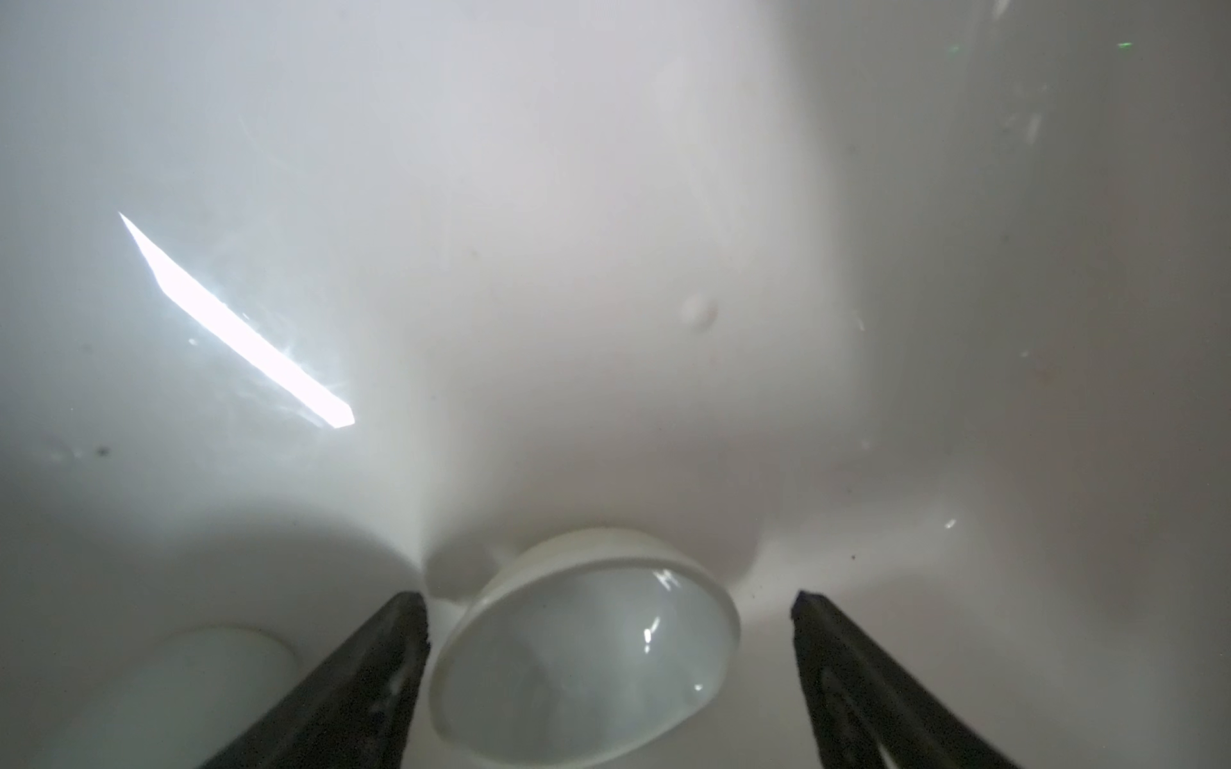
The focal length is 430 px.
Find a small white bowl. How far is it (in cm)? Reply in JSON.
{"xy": [592, 644], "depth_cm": 10.0}
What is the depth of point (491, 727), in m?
0.10
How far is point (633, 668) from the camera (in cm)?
10.2
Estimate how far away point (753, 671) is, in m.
0.12
